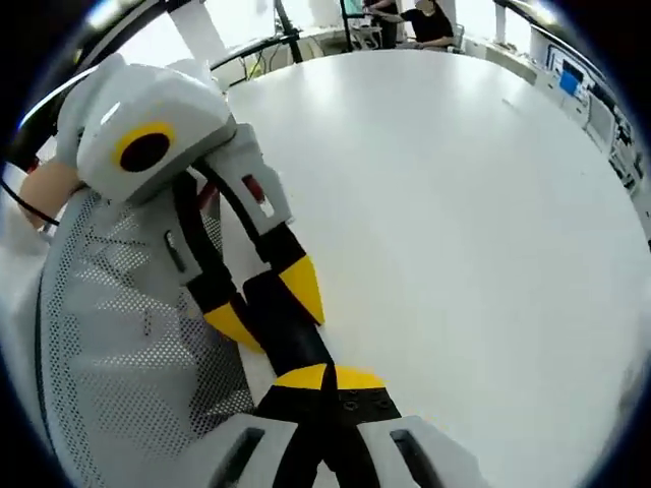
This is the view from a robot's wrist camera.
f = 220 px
**Along the viewing direction, how far away is the remote control at (x=285, y=325)? Roughly is fine.**
131 millimetres

**What's the camera's distance to the wide white table at (x=458, y=203)? Roughly is fine.**
165 millimetres

**distance camera the spot at pixel (x=487, y=234)
Roughly is fine.**
148 millimetres

**Taking 89 millimetres as the threshold, is the spot at pixel (x=439, y=210) beyond it from the camera?**
yes

**between the spot at pixel (x=390, y=350) and the spot at pixel (x=208, y=223) which is further from camera**
the spot at pixel (x=208, y=223)

**What's the camera depth reading for the spot at pixel (x=491, y=371)? Roughly is fine.**
107 millimetres

**So how far away from us is the spot at pixel (x=347, y=103) in this picture? Roughly is fine.**
265 millimetres

**Distance, the spot at pixel (x=208, y=223) to the remote control at (x=285, y=325)? Roughly is fine.**
150 millimetres

